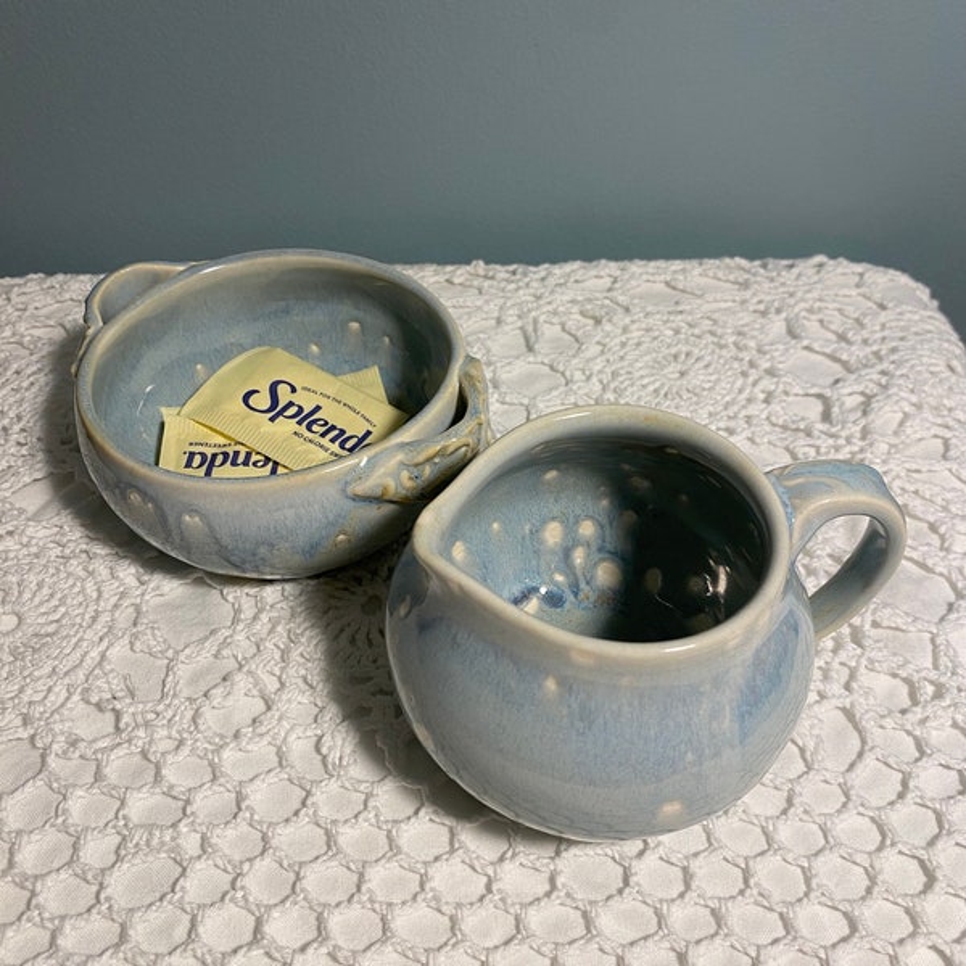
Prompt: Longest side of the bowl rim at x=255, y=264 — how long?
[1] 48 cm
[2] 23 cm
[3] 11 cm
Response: 3

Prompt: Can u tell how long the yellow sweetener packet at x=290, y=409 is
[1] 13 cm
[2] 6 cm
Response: 2

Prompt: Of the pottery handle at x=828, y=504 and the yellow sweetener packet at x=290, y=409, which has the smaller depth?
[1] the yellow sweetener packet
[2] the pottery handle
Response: 2

